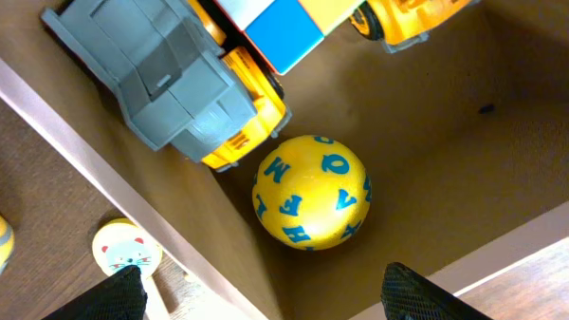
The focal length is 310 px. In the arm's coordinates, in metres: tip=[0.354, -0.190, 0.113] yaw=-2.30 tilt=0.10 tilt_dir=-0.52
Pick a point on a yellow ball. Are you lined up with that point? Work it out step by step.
Yellow ball: pixel (310, 181)
Where the gripper would land: (267, 184)
Gap right in the image ≈ 0.022 m
Gap up in the image ≈ 0.005 m
Image right, in the arm's axes = (cos(yaw), sin(yaw)) = (cos(-2.30), sin(-2.30)) = (-0.666, -0.746)
Image up, in the arm's axes = (-sin(yaw), cos(yaw)) = (0.746, -0.666)
Move = gap right * image right + gap up * image up = 0.022 * (-0.666, -0.746) + 0.005 * (0.746, -0.666) = (-0.011, -0.020) m
Goal = tip + move = (0.354, -0.190) + (-0.011, -0.020) = (0.343, -0.210) m
Length of the move = sqrt((-0.011)^2 + (-0.020)^2) = 0.023 m
Lined up (within 0.02 m)? 0.023 >= 0.02, so no
